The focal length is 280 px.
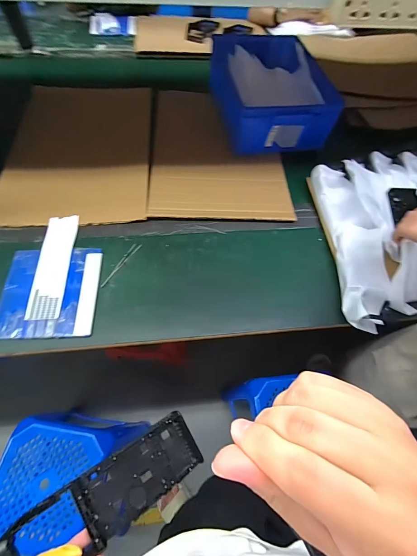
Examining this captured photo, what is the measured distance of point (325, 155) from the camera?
3.305ft

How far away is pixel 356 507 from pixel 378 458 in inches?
0.80

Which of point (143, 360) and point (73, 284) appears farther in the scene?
point (143, 360)

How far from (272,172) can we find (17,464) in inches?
41.43

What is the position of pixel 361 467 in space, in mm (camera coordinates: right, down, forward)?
(59, 73, 110)

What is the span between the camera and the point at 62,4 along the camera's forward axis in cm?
148.8

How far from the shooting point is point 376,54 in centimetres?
119.3

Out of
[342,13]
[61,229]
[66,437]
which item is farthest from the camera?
[66,437]

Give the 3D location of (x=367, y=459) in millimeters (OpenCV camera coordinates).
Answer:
(62, 71, 110)

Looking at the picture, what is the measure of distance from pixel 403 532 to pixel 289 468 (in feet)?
0.13

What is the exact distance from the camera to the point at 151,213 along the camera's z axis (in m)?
0.72

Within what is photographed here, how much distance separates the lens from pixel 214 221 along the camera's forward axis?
0.72 metres

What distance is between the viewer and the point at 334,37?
122.3 centimetres

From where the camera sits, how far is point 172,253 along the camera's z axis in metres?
0.67

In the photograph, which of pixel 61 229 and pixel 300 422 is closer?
pixel 300 422

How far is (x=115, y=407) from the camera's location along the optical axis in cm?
128.6

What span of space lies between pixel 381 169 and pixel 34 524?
1103 millimetres

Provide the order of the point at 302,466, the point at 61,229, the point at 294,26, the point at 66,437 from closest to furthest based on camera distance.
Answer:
the point at 302,466, the point at 61,229, the point at 66,437, the point at 294,26

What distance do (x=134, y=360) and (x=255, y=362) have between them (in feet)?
1.82

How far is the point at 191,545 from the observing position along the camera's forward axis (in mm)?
360

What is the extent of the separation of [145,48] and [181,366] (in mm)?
1324

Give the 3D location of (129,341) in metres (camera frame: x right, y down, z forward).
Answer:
(-0.167, 0.134, 0.594)

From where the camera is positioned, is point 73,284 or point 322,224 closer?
point 73,284
